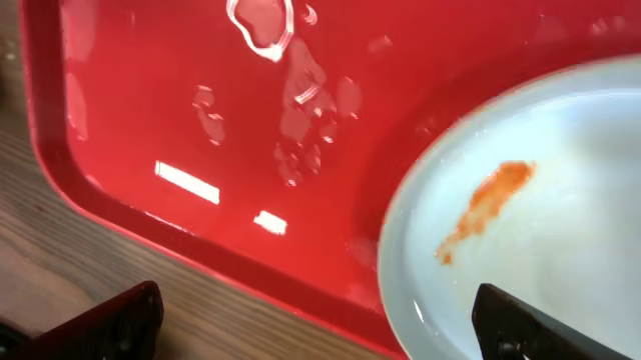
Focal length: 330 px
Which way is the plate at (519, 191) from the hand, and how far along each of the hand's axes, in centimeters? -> right by 9.4, up by 0.3 and forward by 6.3
